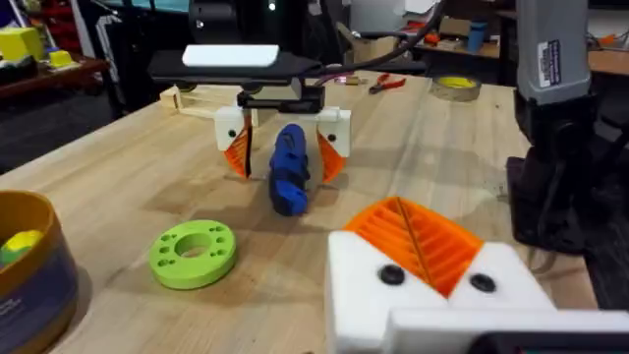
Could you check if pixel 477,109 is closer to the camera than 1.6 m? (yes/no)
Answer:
yes
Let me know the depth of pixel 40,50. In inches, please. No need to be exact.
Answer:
55 in
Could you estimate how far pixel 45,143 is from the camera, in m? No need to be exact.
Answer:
2.54 m
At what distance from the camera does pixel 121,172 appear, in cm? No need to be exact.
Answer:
54 cm
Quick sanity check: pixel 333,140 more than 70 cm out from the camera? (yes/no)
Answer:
no
